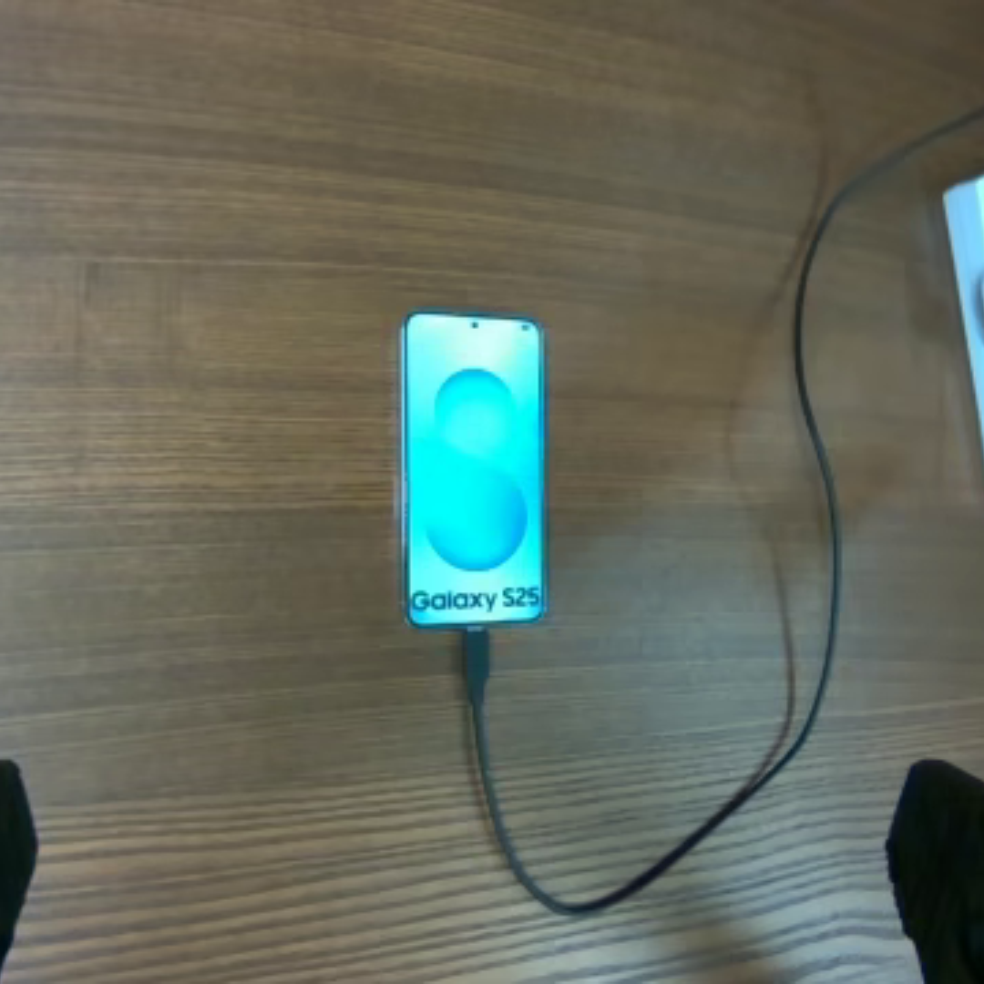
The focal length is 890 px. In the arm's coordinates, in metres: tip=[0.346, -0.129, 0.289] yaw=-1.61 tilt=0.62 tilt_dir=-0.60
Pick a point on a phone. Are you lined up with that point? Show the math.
Phone: pixel (471, 353)
Where the gripper would land if lowered vertically: (213, 607)
Gap right in the image ≈ 0.114 m
Gap up in the image ≈ 0.118 m
Image right, in the arm's axes = (cos(yaw), sin(yaw)) = (cos(-1.61), sin(-1.61)) = (-0.039, -0.999)
Image up, in the arm's axes = (-sin(yaw), cos(yaw)) = (0.999, -0.039)
Move = gap right × image right + gap up × image up = 0.114 × (-0.039, -0.999) + 0.118 × (0.999, -0.039) = (0.113, -0.118) m
Target = tip + move = (0.346, -0.129) + (0.113, -0.118) = (0.459, -0.247) m
Length of the move = √(0.113² + (-0.118)²) = 0.163 m
Lined up (within 0.02 m)? 0.163 ≥ 0.02, so no
